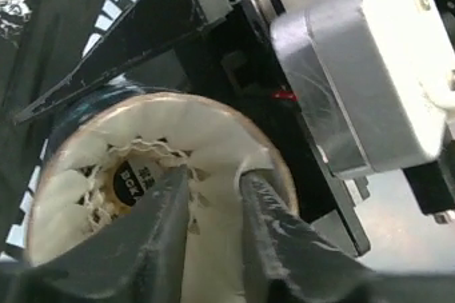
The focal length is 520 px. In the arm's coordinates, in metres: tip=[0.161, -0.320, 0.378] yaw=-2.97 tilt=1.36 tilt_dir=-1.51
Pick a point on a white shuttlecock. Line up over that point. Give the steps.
White shuttlecock: at (130, 179)
Where the gripper would land: (211, 179)
Gap right in the picture ≈ -0.027 m
Gap up in the picture ≈ -0.008 m
Picture right, in the arm's axes = (cos(yaw), sin(yaw)) = (cos(-2.97), sin(-2.97)) = (-0.985, -0.171)
Picture up, in the arm's axes = (-sin(yaw), cos(yaw)) = (0.171, -0.985)
Move = gap right · picture right + gap up · picture up = -0.027 · (-0.985, -0.171) + (-0.008) · (0.171, -0.985) = (0.025, 0.012) m
Target = tip + move = (0.161, -0.320) + (0.025, 0.012) = (0.186, -0.308) m
Distance to move = √(0.025² + 0.012²) = 0.028 m
Lined up already (within 0.02 m)? 0.028 ≥ 0.02, so no
